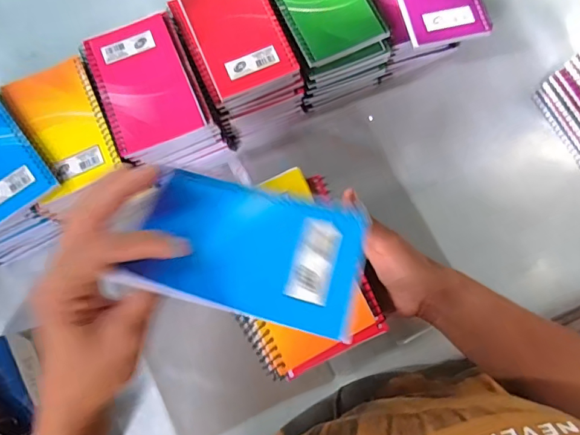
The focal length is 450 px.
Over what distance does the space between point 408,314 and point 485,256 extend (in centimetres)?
16.4

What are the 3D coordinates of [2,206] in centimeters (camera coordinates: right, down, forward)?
(-25.5, -0.9, 40.3)

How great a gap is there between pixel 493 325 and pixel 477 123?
0.264m

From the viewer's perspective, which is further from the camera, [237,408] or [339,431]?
[237,408]

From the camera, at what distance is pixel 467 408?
0.879 ft

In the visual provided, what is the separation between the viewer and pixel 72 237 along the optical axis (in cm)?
25.3

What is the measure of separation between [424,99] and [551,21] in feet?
0.596

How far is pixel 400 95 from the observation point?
528 mm

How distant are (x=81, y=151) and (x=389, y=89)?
1.119 ft

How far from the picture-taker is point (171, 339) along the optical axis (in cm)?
45.6

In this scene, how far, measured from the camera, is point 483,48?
54.3 cm

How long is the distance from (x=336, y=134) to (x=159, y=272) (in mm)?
319

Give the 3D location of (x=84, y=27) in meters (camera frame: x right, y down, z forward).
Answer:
(-0.258, -0.239, 0.571)

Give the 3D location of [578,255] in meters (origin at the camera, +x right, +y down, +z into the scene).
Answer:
(0.303, 0.040, 0.477)

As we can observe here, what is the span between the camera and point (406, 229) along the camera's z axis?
50.0 cm

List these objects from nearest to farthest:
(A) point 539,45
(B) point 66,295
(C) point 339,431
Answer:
1. (B) point 66,295
2. (C) point 339,431
3. (A) point 539,45

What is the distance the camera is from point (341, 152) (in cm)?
51.4

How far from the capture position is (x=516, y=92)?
516mm

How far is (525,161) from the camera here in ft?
1.610

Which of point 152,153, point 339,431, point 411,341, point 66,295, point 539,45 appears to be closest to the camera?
point 66,295

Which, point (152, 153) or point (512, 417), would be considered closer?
point (512, 417)

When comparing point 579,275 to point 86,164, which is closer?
point 86,164

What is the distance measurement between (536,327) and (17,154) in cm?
45.3
